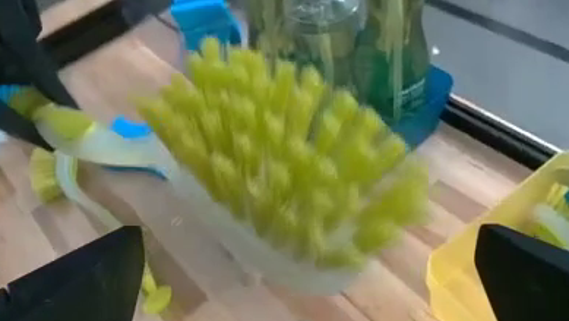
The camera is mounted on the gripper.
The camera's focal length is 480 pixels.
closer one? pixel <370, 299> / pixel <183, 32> Pixel <370, 299>
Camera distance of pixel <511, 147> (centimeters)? About 49.1 centimeters
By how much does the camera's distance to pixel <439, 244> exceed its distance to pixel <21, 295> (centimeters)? About 37.4 centimeters
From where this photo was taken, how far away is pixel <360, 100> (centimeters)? About 44.8 centimeters
